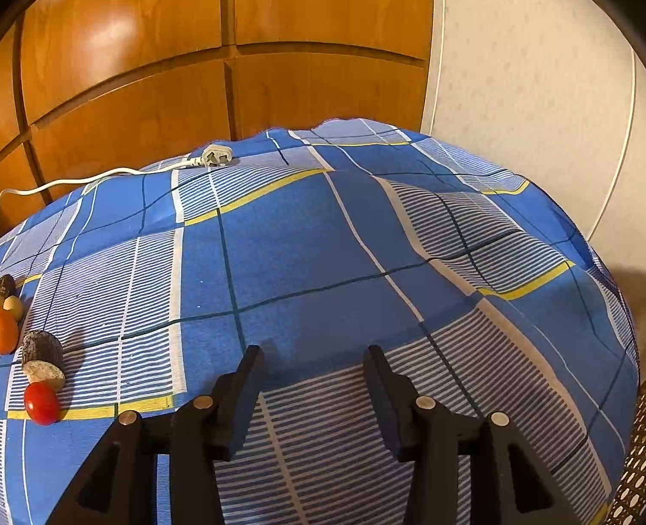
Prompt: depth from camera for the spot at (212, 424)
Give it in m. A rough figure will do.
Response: 0.06 m

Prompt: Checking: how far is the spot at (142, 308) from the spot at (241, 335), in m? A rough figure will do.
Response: 0.07 m

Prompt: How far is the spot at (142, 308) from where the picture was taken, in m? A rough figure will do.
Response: 0.14 m

